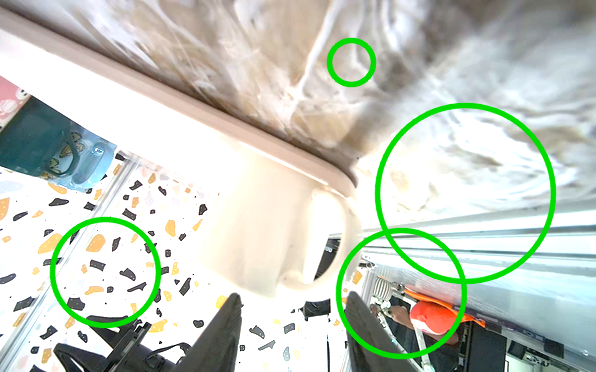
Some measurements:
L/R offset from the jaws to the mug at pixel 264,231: left 1.4 cm
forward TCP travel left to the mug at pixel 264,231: 2.6 cm
